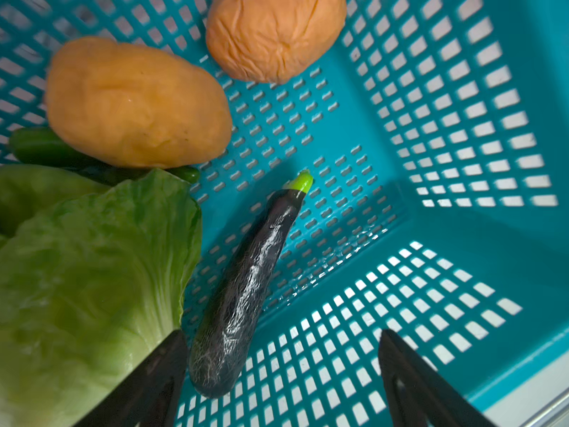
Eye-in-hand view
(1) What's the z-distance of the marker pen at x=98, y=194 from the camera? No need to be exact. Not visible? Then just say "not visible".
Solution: not visible
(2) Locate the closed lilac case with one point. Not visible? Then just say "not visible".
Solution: not visible
(3) I need to know which of the spot at pixel x=175, y=264 and the green-white cabbage at x=61, y=277 is farther from the camera. Not visible? Then just say "not visible".
Solution: The spot at pixel x=175, y=264.
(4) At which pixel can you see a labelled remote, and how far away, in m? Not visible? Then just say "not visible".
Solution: not visible
(5) Point to a dark purple eggplant, then give the depth in m. Not visible? Then just say "not visible".
Solution: x=246, y=288, 0.17 m
(6) So how far away from us is the spot at pixel x=52, y=120 in this picture? No need to be exact.
Solution: Roughly 0.11 m.
(7) Identify whichever of the spot at pixel x=3, y=187 and the spot at pixel x=457, y=176 lies farther from the camera.
Solution: The spot at pixel x=457, y=176.
